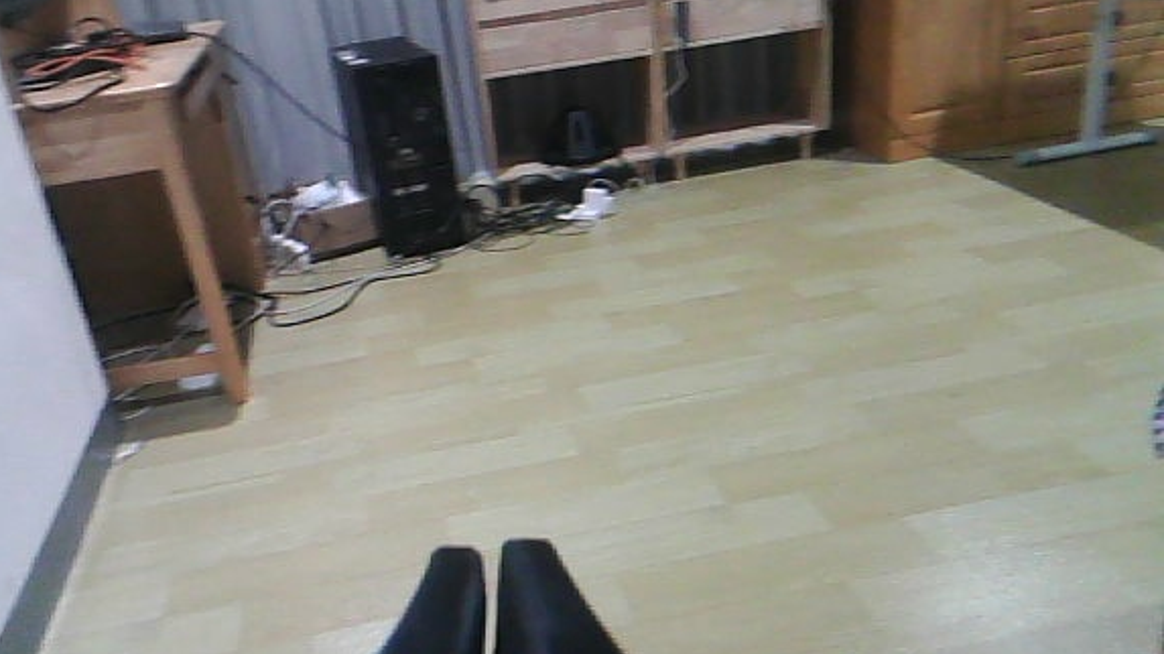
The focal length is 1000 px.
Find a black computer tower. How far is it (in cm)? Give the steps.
Pixel: (397, 143)
Endpoints: (381, 39), (423, 254)
Size in pixels = √((423 − 381)² + (254 − 39)²) = 219 px
True size ≈ 67.4 cm
Depth = focal length × true size ÷ size in pixels = 1000 × 67.4 ÷ 219 = 307.8 cm
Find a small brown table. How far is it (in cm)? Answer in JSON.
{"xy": [139, 88], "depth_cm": 203.5}
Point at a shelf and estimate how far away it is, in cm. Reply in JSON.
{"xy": [647, 29], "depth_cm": 321.9}
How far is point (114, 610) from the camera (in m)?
1.673
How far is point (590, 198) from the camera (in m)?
3.222
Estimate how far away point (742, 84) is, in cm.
372.6
